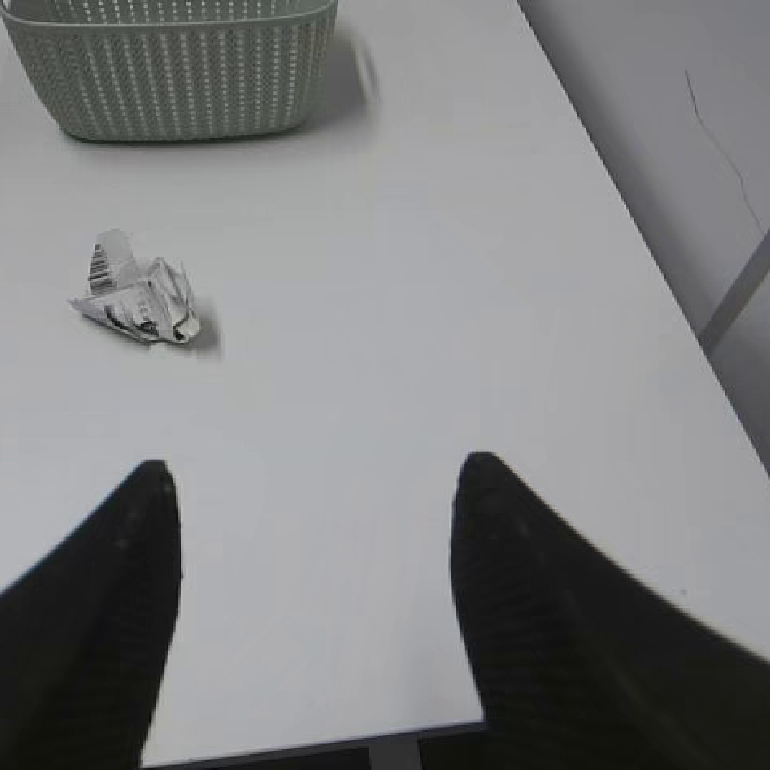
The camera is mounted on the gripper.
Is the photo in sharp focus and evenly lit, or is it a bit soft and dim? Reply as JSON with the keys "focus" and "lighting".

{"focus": "a bit soft", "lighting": "a bit dim"}

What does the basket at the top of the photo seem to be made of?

Moulded plastic

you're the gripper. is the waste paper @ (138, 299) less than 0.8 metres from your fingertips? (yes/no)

yes

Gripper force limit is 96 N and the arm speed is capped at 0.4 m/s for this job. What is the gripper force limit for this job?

The gripper force limit is 96 N.

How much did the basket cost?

The photo doesn't show what the basket cost, so I can't tell.

